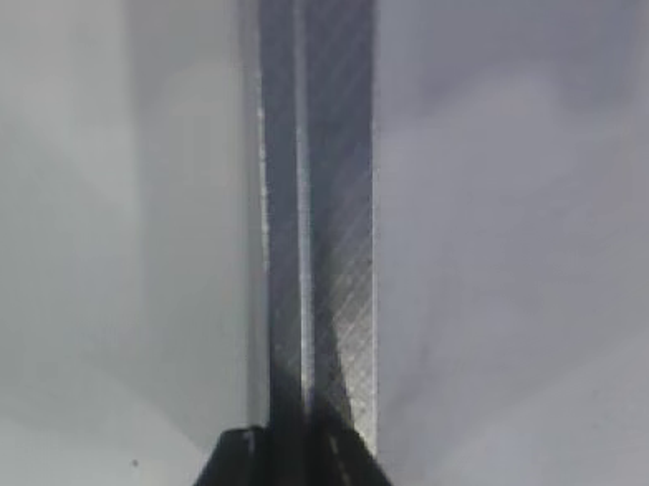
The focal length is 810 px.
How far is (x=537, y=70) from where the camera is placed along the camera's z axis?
110 mm

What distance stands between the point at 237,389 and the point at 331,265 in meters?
0.03

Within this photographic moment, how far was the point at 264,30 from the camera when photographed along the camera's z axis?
105 millimetres

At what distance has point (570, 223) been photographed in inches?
4.52

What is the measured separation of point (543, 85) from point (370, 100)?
0.92 inches

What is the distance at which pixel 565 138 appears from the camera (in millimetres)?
112

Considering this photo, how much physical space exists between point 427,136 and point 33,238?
0.06 m

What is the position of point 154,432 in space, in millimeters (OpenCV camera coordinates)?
(-26, 30, 125)

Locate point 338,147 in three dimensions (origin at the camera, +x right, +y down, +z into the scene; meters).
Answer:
(0.002, -0.012, 0.107)

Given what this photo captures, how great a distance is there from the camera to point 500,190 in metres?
0.11

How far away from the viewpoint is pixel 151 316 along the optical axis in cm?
12.1

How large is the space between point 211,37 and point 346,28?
0.02 m

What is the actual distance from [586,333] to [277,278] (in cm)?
4.5

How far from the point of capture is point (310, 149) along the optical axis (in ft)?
0.35

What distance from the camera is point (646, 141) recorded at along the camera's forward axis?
0.11m

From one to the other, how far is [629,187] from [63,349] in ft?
0.28

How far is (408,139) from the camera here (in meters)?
0.11

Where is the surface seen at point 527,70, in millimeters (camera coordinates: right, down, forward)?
(26, -22, 109)
